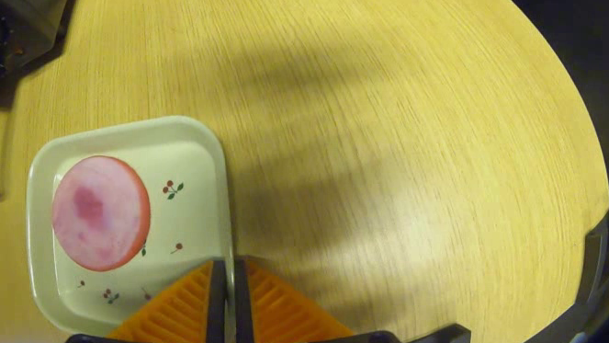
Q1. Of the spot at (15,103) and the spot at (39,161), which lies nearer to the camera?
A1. The spot at (39,161) is closer to the camera.

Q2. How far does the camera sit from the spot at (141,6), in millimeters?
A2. 187 mm from the camera.

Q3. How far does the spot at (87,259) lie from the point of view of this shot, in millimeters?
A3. About 143 mm from the camera.

